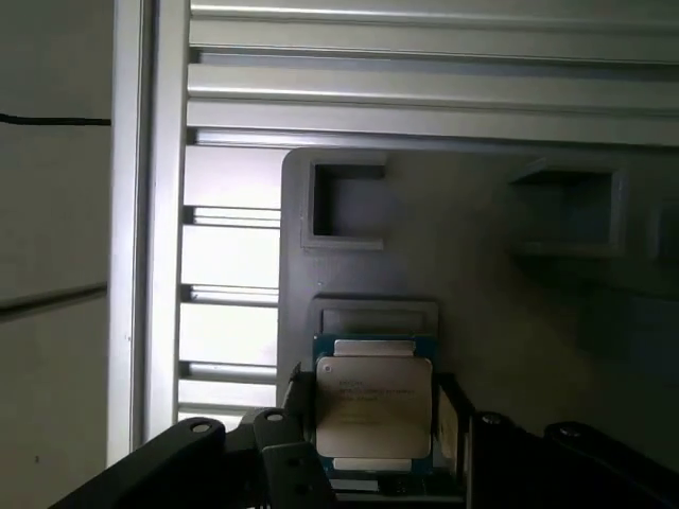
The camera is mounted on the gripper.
Check whether the distance from the camera to the surface at (337, 174) is below 15 cm. True or false?
Answer:
false
Tell which is farther away: the cpu at pixel (373, 407) or the grey plastic tray at pixel (509, 319).
Answer:
the grey plastic tray
What's the spatial distance between the grey plastic tray at pixel (509, 319) and the cpu at pixel (373, 407)? [centimeters]
Answer:
around 8.8 cm
What's the distance from my viewpoint to the surface at (500, 231)? [centimeters]
Answer:
around 19.9 cm
Does the camera see the surface at (211, 270) at a greater distance than the surface at (14, 452)? True or false?
Answer:
false
how far away is the surface at (348, 83) from the camera in this shot
[centimeters]
Answer:
around 20.5 cm
How far does the surface at (337, 174) sit from the surface at (19, 373)? [centimeters]
Answer:
around 125.7 cm
